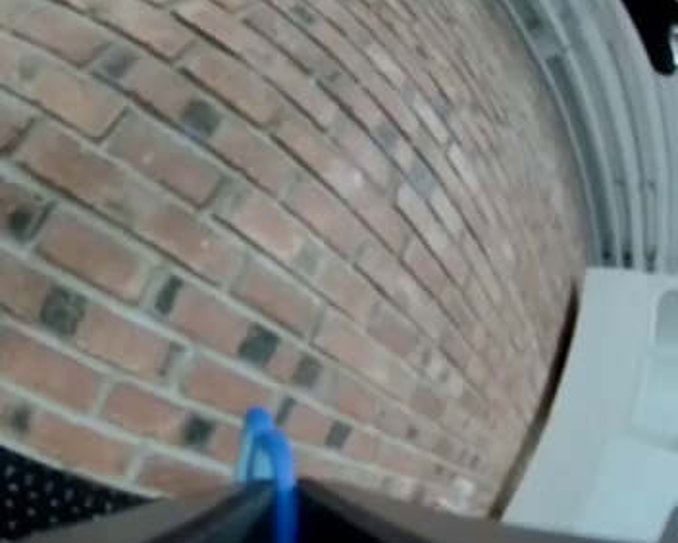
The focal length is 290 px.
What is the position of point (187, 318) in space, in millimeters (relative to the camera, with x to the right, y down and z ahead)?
(-145, 42, 252)

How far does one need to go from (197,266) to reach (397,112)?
38.2cm

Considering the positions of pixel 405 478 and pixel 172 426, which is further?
pixel 405 478

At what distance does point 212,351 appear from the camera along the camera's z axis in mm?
265

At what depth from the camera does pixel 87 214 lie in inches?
7.91

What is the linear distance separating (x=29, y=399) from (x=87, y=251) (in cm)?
14.9

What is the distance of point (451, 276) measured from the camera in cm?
52.5

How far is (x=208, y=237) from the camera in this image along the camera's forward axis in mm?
270

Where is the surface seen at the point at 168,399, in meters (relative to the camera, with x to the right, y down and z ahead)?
(-0.166, 0.122, 0.232)

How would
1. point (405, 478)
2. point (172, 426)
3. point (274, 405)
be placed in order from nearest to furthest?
point (172, 426), point (274, 405), point (405, 478)

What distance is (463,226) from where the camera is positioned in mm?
551

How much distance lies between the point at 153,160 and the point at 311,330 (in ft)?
0.82

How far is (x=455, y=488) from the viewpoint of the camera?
0.47 m

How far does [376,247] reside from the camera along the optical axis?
409mm

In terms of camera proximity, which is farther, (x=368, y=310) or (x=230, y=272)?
(x=368, y=310)

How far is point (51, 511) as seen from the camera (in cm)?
10.1

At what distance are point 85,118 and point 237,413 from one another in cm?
33.9

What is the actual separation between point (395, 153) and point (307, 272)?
0.24 m

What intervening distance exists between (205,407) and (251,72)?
378 millimetres

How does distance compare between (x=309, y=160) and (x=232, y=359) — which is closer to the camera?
(x=232, y=359)

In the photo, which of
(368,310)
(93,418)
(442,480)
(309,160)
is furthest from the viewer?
(442,480)

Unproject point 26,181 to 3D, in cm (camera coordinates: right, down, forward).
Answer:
(-26.0, -9.7, 16.7)

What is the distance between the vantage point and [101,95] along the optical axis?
209 mm
